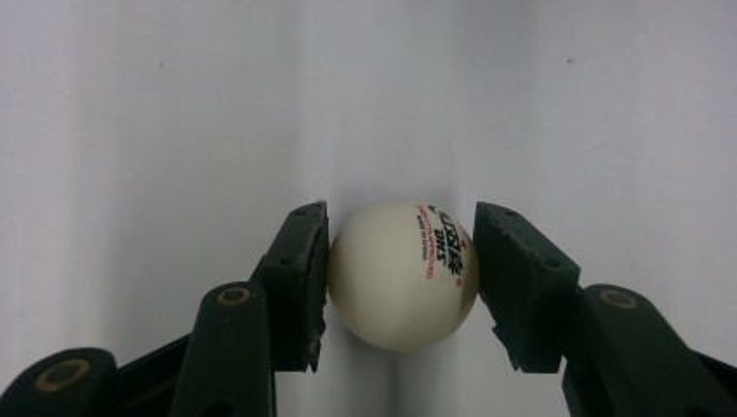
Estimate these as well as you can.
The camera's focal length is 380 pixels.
Would the table tennis ball go between two walls 2 centimetres apart? Reply YES or NO.
NO

If I'm looking through this camera, how far away is the table tennis ball? A rough figure will do. Write numbers in words.
eight centimetres

